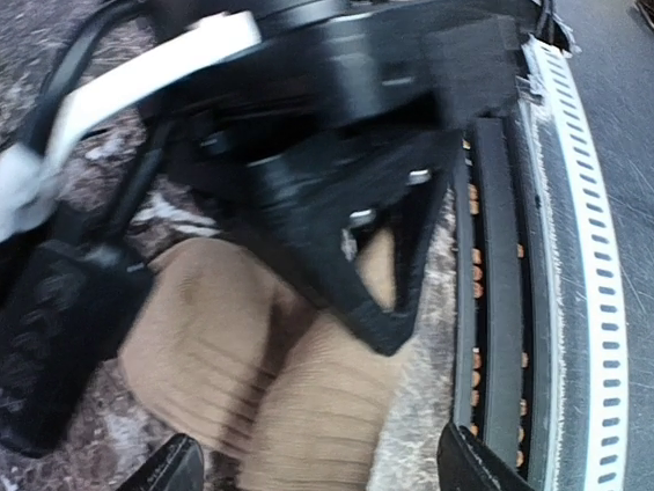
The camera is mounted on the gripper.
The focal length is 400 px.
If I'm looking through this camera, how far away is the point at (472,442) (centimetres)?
8 cm
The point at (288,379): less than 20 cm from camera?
yes
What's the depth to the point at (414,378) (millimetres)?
158 mm
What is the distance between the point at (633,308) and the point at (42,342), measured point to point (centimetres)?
28 cm
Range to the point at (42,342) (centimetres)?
5 cm
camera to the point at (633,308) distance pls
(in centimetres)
20 cm
